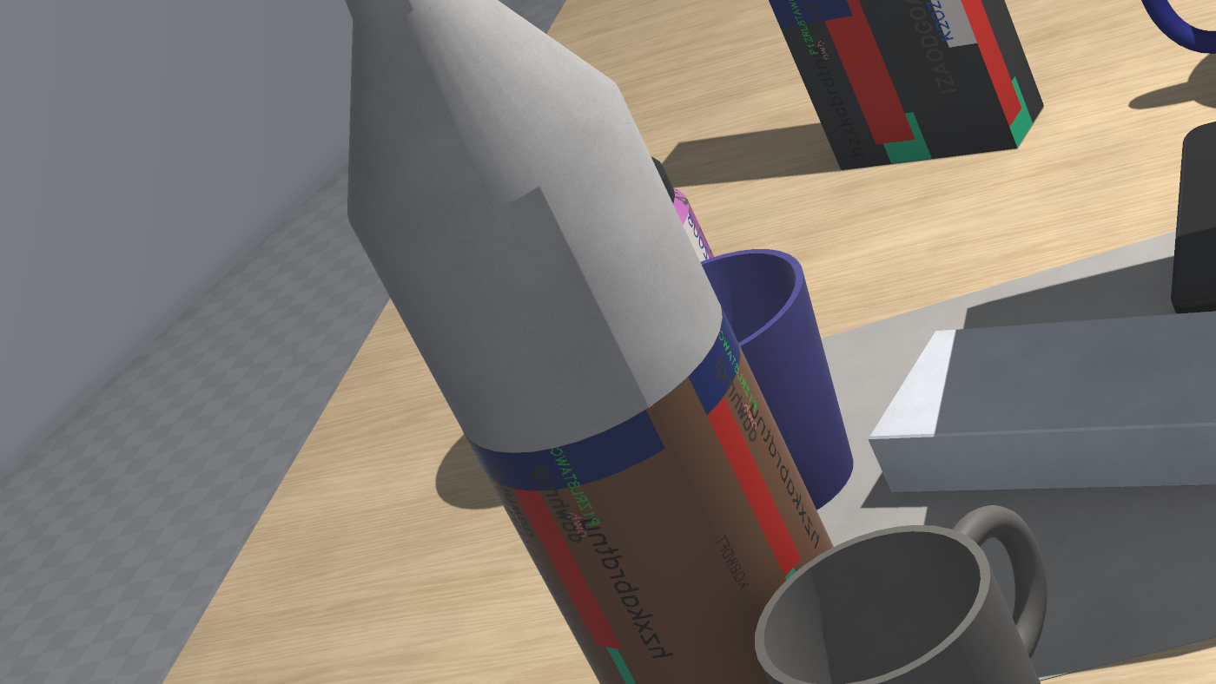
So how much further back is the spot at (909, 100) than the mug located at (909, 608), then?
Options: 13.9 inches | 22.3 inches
13.9 inches
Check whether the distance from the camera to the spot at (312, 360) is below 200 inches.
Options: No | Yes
Yes
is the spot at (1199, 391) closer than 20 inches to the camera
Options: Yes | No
No
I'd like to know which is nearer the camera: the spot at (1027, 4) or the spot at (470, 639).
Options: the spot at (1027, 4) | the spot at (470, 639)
the spot at (470, 639)
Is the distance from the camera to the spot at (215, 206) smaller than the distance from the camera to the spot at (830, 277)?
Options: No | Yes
No
